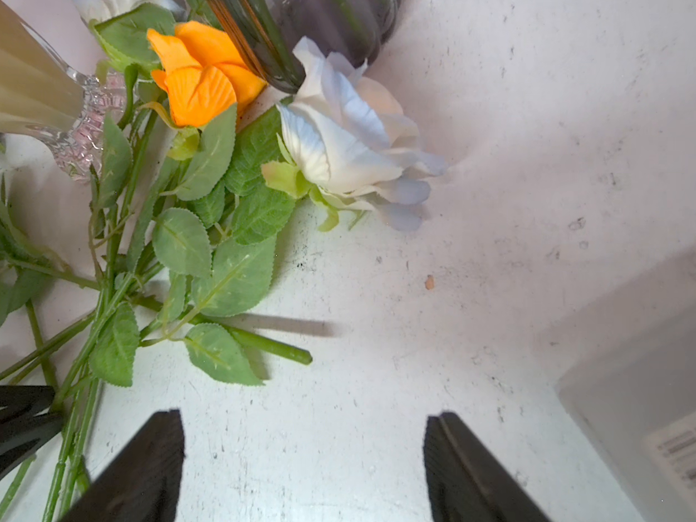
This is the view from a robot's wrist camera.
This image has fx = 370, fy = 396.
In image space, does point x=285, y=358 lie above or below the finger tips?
Above.
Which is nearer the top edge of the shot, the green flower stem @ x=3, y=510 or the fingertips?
The fingertips.
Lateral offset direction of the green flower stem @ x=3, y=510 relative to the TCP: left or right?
Left.
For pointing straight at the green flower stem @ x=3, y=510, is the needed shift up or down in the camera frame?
Down.
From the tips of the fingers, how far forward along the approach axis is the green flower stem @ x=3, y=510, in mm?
89 mm.
